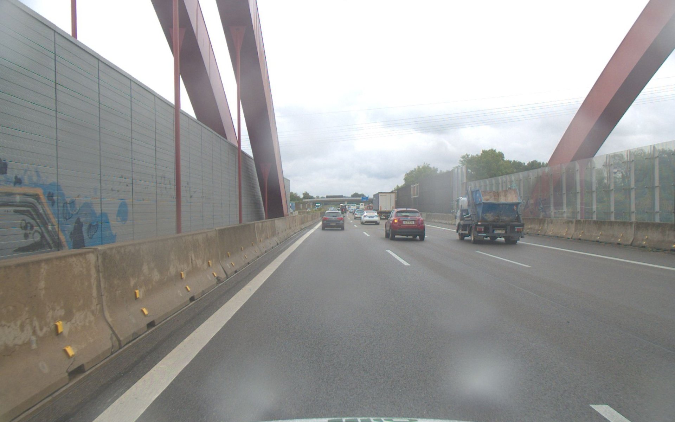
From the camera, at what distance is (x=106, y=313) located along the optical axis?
229 inches

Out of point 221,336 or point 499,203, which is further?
point 499,203

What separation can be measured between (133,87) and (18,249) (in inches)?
258

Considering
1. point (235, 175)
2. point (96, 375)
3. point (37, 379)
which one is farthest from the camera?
point (235, 175)

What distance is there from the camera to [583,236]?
29.0 metres

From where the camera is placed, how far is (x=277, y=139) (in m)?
34.0

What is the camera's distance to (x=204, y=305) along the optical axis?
9.06 metres

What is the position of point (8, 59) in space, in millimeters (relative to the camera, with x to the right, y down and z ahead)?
(-5191, -2194, 8806)

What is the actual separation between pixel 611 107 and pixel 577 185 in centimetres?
466

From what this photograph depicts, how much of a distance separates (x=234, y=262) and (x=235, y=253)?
1.44 ft

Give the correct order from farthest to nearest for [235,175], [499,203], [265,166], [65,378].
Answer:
1. [265,166]
2. [235,175]
3. [499,203]
4. [65,378]

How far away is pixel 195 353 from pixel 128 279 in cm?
129

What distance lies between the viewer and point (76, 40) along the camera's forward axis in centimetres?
1118

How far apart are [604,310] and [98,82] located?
10.8 meters

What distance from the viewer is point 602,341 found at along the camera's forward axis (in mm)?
6740

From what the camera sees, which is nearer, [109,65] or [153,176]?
[109,65]

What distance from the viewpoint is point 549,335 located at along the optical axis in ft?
22.8

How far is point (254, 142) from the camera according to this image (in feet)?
106

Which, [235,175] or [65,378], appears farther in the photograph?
[235,175]

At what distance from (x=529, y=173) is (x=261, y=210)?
63.4ft

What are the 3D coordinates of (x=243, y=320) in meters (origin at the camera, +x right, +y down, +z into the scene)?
(-1.39, 1.50, 7.90)

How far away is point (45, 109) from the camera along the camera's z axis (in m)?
9.98

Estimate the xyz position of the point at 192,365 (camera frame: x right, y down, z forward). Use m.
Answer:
(-1.50, 1.50, 5.67)
